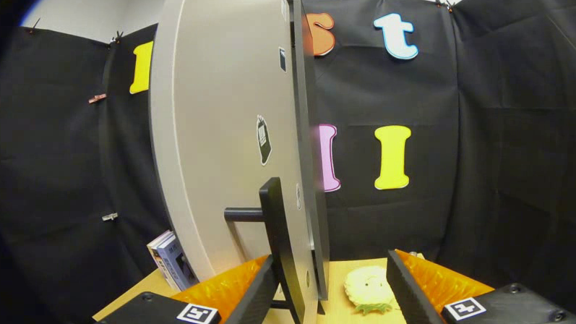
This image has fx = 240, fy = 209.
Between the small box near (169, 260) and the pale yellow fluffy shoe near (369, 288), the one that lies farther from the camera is the small box.
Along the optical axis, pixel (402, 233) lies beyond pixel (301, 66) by 557 mm.
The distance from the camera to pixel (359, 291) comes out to 553 mm.
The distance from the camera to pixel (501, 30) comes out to 441 mm.
